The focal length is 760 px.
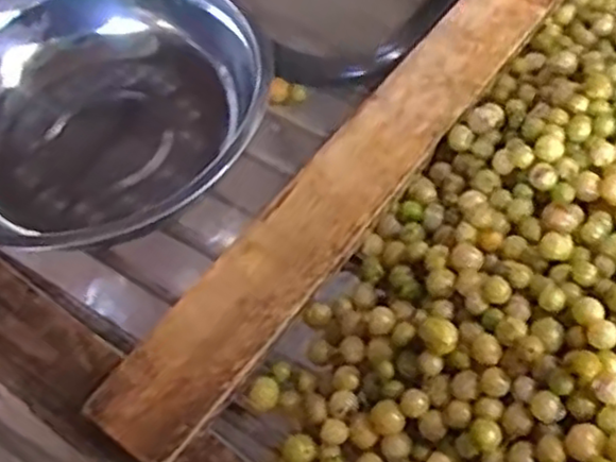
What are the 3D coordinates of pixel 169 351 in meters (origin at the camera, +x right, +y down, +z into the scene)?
(-0.079, 0.069, 0.448)

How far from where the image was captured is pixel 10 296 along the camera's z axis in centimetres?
50.1

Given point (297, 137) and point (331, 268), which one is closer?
point (331, 268)

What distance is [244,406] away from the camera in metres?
0.443

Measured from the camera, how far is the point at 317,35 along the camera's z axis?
73.7 cm

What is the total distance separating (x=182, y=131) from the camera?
0.578 meters

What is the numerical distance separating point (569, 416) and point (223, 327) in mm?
202

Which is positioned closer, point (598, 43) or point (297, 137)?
point (598, 43)

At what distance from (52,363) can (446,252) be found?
0.246 metres

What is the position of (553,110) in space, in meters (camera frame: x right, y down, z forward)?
(0.156, -0.076, 0.467)

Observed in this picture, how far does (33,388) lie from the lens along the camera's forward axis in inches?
18.69

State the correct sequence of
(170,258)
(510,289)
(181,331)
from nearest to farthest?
(510,289), (181,331), (170,258)

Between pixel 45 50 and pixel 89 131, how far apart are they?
0.236 feet

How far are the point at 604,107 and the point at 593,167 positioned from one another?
0.159ft

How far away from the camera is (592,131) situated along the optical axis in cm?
45.0

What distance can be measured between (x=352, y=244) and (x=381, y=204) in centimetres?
3.6

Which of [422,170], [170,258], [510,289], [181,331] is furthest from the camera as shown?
[170,258]

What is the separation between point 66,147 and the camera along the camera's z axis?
60.6 cm

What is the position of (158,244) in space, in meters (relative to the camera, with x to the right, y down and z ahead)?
(-0.103, 0.009, 0.539)

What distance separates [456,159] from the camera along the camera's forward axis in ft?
1.630

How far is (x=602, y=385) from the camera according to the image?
13.82 inches

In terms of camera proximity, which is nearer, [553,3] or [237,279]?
[237,279]

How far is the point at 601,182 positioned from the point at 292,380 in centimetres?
21.3
